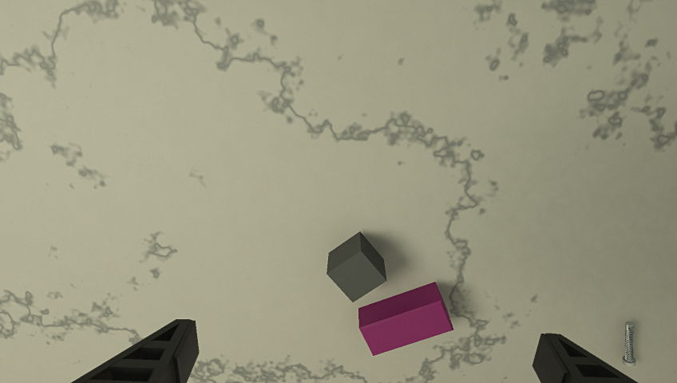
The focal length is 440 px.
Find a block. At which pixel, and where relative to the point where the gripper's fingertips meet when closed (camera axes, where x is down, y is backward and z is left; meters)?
[356,267], offset (-0.001, -0.125, -0.002)

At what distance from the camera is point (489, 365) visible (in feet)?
1.021

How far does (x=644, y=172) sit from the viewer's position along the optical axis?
257 millimetres

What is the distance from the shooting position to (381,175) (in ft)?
0.860

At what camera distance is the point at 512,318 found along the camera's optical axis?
0.296m

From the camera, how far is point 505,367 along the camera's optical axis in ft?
1.022

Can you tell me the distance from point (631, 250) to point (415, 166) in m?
0.149

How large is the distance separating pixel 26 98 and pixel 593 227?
0.345 metres

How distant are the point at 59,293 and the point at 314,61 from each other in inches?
9.22

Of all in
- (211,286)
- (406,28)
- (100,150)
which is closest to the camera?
(406,28)

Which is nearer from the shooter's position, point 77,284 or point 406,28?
point 406,28

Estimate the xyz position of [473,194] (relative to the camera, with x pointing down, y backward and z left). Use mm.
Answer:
(2, -265, -81)

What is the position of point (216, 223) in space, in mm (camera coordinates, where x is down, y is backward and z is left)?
(20, -277, 77)

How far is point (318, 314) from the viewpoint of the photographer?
0.983 feet

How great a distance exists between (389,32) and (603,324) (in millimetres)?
240

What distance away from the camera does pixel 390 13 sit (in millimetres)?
230

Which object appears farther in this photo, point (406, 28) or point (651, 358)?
point (651, 358)

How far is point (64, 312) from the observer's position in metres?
0.305

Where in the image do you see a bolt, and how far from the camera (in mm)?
[629, 345], 295 mm
